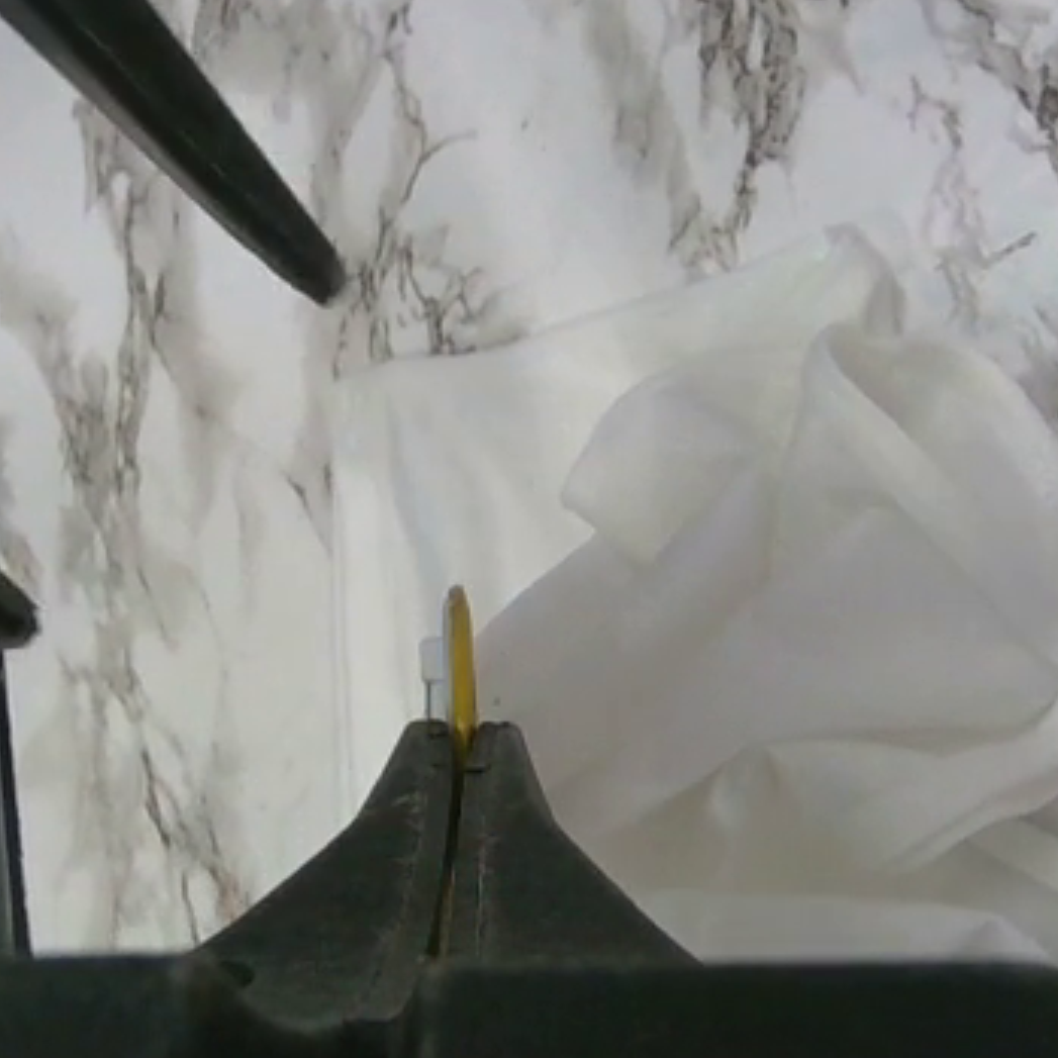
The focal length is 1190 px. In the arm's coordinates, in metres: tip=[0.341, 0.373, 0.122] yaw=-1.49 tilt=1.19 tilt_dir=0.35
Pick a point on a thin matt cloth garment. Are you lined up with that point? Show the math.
Thin matt cloth garment: pixel (801, 662)
Going straight down, the gripper lands at: (622, 772)
Error right in the image ≈ 0.022 m
Error up in the image ≈ 0.017 m
Image right, in the arm's axes = (cos(yaw), sin(yaw)) = (cos(-1.49), sin(-1.49)) = (0.081, -0.997)
Image up, in the arm's axes = (-sin(yaw), cos(yaw)) = (0.997, 0.081)
Move = error right × image right + error up × image up = 0.022 × (0.081, -0.997) + 0.017 × (0.997, 0.081) = (0.019, -0.021) m
Target = tip + move = (0.341, 0.373) + (0.019, -0.021) = (0.360, 0.352) m
Distance to move = √(0.019² + (-0.021)²) = 0.028 m
Lined up (within 0.02 m)? 0.028 ≥ 0.02, so no
